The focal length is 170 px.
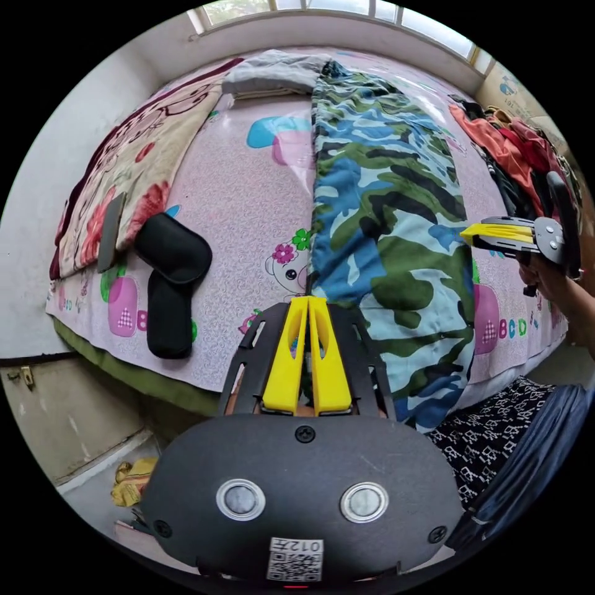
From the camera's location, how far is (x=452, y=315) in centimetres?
20.1

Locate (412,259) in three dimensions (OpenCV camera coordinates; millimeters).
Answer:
(167, -63, 220)

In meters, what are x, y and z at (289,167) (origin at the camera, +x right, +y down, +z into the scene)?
(-0.016, -0.244, 0.258)

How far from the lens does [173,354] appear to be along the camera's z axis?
8.74 inches

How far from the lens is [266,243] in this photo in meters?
0.259

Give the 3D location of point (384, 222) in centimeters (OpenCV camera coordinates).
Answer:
(12.6, -11.8, 22.2)

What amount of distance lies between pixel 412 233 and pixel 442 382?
0.233 metres

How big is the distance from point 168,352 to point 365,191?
0.392 metres

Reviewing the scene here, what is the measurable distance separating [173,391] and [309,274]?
32.5 cm

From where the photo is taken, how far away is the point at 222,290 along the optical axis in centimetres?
25.6

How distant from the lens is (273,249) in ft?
0.844

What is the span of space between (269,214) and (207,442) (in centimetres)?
29.1

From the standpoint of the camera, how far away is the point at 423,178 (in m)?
0.223

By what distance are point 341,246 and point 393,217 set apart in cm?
10.6

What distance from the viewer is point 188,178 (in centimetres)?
27.8

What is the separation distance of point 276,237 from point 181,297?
17.9 cm

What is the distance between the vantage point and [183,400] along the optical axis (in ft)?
0.829

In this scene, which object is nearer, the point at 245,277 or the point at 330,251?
the point at 330,251

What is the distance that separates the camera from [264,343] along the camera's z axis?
0.283 feet

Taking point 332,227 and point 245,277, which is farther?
point 245,277
